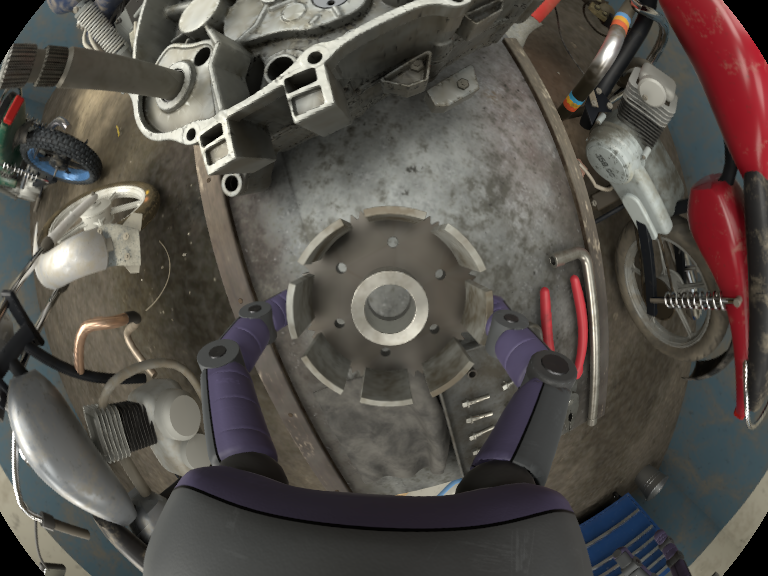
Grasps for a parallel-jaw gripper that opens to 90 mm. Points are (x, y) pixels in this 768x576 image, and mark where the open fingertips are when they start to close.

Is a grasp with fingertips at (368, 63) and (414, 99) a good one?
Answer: No

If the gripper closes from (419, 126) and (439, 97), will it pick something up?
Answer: No

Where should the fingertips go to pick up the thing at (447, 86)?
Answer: [[432, 72], [469, 132]]

